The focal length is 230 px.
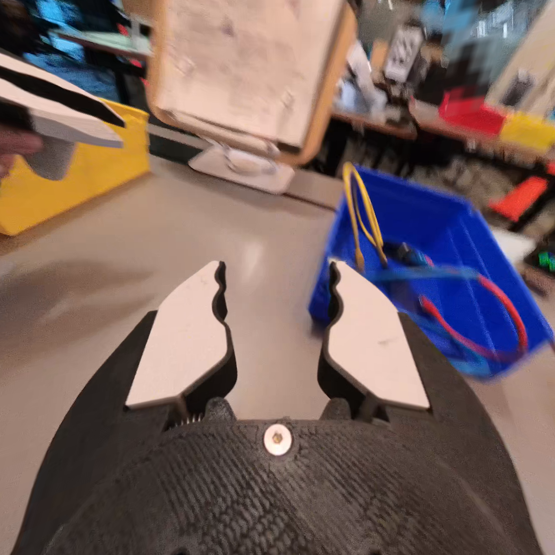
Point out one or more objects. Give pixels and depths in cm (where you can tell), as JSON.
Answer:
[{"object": "red cord", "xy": [510, 312]}, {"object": "yellow cord", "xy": [364, 216]}, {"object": "worktop", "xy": [180, 228], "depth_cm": 37.5}, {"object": "yellow bin", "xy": [99, 180], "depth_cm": 38.2}]

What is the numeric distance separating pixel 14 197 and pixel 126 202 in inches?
5.27

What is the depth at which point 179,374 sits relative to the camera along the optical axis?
67 millimetres

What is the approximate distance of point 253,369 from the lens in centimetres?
24.0

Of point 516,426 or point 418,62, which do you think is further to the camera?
point 418,62

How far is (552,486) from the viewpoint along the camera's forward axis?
215 mm

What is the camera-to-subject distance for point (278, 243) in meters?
0.393

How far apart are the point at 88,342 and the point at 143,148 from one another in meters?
0.386

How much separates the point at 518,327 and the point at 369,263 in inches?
8.08

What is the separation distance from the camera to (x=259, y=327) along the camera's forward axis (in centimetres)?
27.5

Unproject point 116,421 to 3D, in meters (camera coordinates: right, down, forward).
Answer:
(-0.039, 0.035, 0.056)

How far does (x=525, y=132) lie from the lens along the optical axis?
129.7 centimetres

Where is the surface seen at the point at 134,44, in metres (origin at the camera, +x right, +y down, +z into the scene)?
(-1.018, -1.655, 1.655)

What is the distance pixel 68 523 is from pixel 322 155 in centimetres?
257.5

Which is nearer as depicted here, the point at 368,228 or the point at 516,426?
the point at 516,426

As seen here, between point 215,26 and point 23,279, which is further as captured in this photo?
point 215,26

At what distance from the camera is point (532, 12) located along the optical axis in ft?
14.752

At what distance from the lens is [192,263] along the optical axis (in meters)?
0.328
